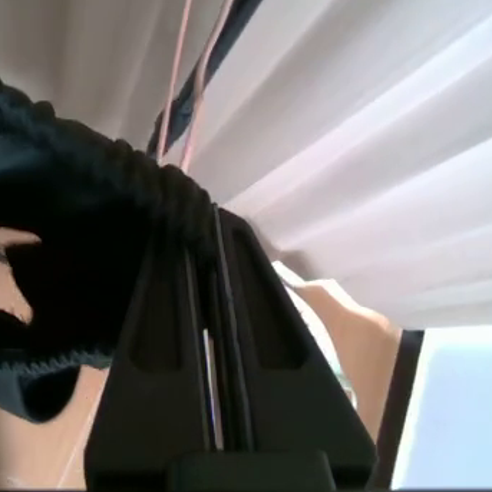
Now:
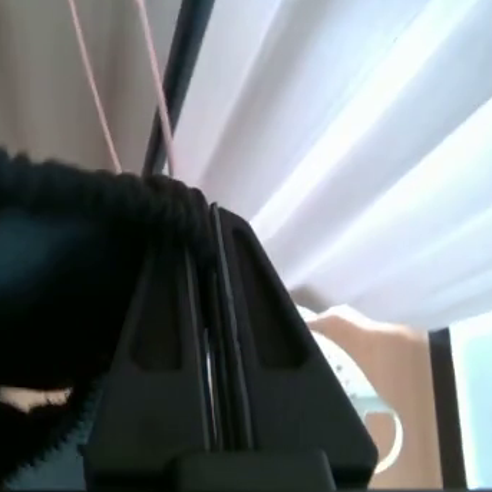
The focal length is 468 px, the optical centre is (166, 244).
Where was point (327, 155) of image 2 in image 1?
[377, 115]
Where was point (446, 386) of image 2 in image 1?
[405, 382]
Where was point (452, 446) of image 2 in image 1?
[392, 437]
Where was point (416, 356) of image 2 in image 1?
[385, 348]
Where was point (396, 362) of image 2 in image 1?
[366, 348]
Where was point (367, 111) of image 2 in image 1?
[438, 74]
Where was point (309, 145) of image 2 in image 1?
[363, 97]
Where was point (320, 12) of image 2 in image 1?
out of view
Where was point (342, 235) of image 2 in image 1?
[359, 206]
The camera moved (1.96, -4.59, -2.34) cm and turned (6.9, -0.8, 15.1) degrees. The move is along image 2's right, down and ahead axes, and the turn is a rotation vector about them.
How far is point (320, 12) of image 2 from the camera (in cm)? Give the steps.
Match in image 1: out of view, so can't triangulate
Estimated depth ~ 50.9 cm
